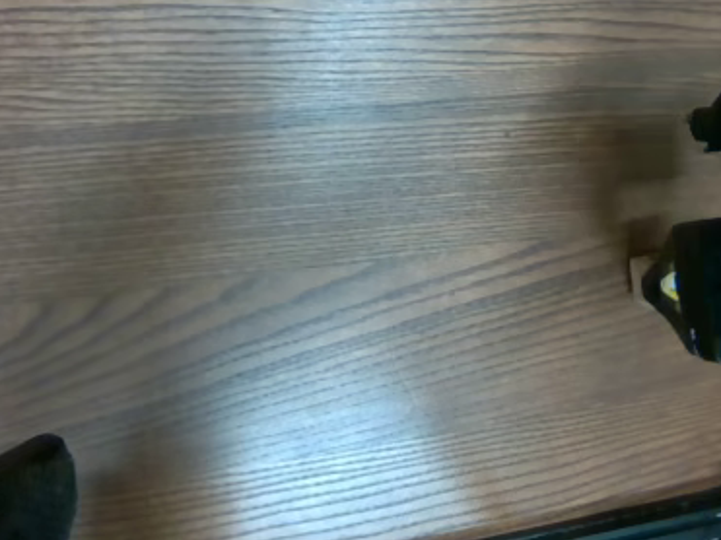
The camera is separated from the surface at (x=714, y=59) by 37.9 centimeters.
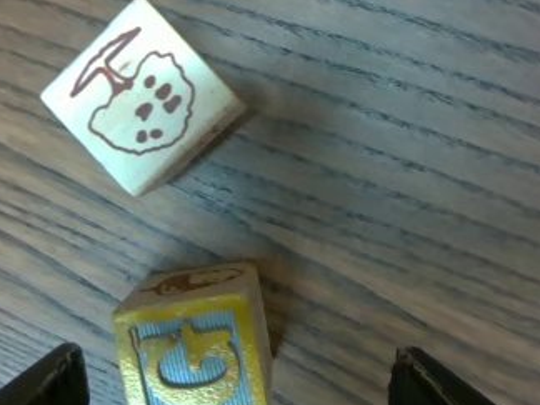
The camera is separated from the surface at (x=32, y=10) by 13.5 centimeters.
